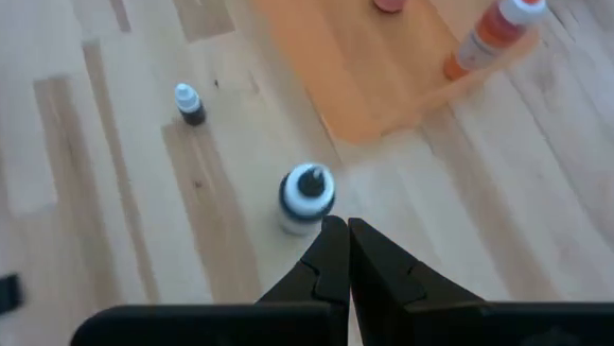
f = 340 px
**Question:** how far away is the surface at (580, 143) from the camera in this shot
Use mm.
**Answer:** 331mm

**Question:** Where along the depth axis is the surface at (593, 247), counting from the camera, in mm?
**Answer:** 302mm

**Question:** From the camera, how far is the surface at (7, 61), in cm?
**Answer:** 29.8cm

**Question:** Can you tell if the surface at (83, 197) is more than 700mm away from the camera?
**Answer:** no

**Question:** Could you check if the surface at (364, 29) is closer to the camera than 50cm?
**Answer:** yes

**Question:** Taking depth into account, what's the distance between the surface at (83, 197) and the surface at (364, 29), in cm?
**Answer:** 29.4cm

